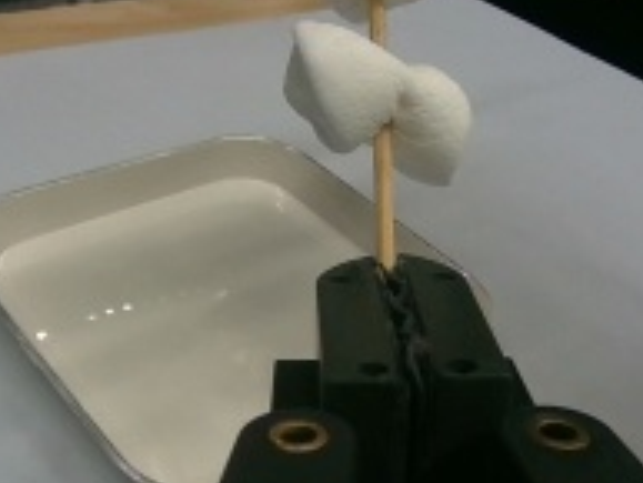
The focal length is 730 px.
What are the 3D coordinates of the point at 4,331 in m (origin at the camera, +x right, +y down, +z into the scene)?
(-0.104, 0.030, 0.236)

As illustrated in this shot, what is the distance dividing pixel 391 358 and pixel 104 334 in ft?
0.585

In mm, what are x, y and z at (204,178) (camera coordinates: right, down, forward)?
(-51, -27, 318)

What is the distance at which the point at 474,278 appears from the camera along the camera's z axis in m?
0.282

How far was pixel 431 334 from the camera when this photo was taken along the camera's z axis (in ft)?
0.280

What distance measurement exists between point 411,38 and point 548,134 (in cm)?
13.1

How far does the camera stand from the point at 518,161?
39.7 centimetres

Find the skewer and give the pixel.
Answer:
(384, 214)

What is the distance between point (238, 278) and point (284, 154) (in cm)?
7.4

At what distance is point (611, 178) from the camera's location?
15.87 inches

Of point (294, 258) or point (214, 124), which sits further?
point (214, 124)

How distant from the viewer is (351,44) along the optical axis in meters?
0.133

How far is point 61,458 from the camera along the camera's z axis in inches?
7.96

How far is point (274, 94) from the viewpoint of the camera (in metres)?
0.405

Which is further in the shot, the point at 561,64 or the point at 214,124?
the point at 561,64

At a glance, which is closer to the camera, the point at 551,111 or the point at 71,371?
the point at 71,371

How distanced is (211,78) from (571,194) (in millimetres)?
204

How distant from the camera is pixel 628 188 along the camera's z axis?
1.305ft
